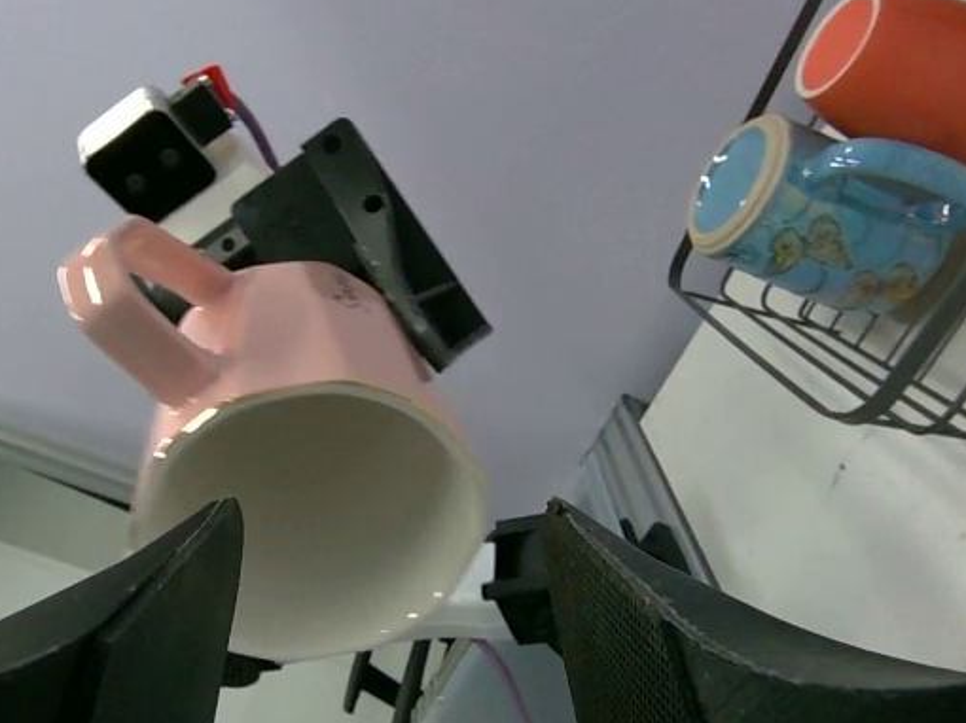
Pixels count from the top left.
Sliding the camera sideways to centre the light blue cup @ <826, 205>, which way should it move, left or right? Right
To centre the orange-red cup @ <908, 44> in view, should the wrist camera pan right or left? Right
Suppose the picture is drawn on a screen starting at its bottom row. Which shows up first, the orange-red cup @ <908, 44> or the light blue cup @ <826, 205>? The light blue cup
